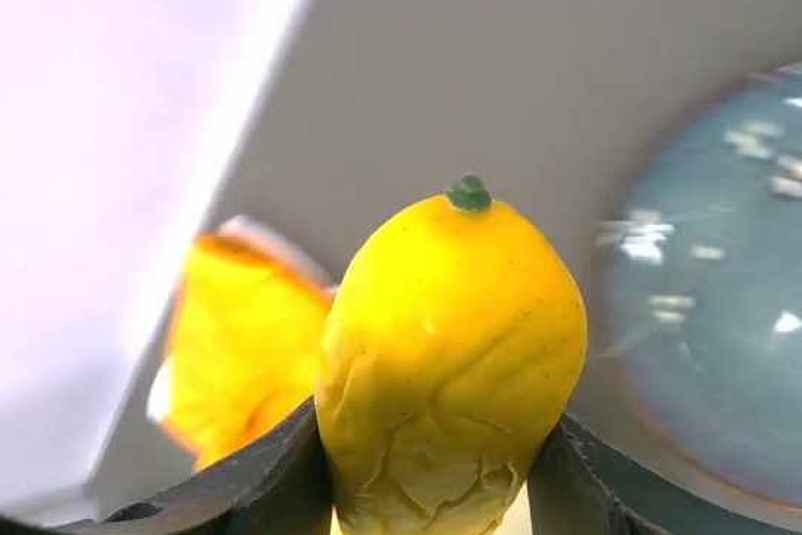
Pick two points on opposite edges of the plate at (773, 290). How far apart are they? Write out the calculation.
Real size ≈ 20.6 cm
Opposite edges: (757, 75), (757, 494)
Size in the image = 494 − 75 = 419 px
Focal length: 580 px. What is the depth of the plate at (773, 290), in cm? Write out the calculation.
Depth = focal length × real size ÷ size in the image = 580 × 20.6 ÷ 419 = 28.5 cm
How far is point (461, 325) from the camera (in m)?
0.09
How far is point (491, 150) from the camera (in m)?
0.40
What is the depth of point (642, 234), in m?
0.32
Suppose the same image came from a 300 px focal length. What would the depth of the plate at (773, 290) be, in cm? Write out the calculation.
Depth = focal length × real size ÷ size in the image = 300 × 20.6 ÷ 419 = 14.7 cm
